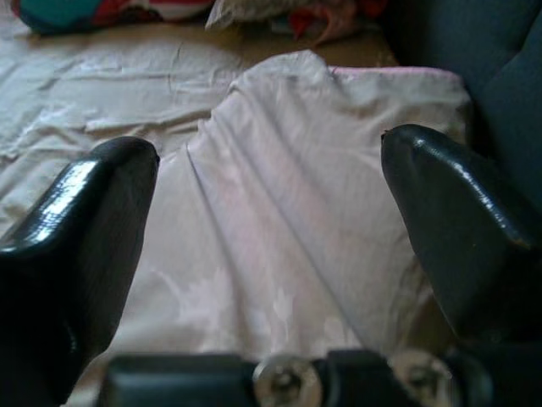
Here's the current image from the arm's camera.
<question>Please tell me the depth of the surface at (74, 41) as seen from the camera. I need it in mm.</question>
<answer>910</answer>
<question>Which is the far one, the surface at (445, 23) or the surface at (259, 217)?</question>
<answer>surface at (445, 23)</answer>
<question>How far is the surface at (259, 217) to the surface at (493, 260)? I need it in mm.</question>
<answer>277</answer>
